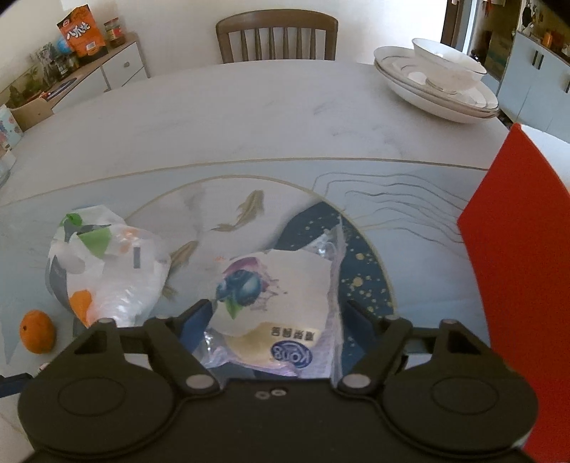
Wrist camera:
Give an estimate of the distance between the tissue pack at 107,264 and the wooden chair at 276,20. Around 97.8cm.
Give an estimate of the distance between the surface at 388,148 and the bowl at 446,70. Around 15.1cm.
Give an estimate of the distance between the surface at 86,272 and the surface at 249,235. Around 11.5cm.
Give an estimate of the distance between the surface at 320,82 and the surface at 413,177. Around 21.0cm.
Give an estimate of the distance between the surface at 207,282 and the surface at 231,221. Around 5.1cm.
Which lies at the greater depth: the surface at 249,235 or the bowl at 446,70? The bowl at 446,70.
